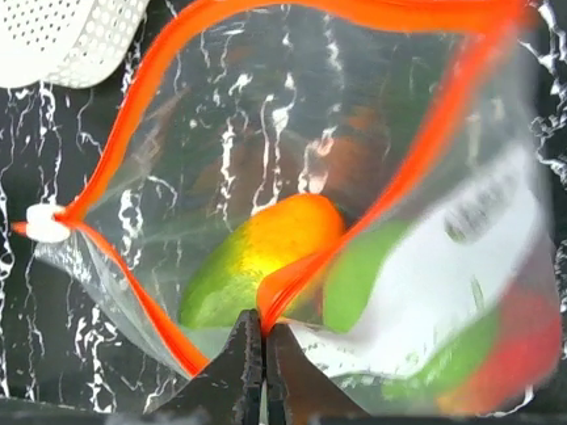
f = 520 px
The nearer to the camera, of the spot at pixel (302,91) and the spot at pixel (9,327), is the spot at pixel (302,91).
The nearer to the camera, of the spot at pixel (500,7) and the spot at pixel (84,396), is the spot at pixel (500,7).
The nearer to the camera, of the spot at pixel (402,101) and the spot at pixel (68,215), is the spot at pixel (402,101).
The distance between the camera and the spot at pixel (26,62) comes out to 513 millimetres.
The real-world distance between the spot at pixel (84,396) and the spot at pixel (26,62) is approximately 331 millimetres.
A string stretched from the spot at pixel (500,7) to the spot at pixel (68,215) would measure 394 millimetres.
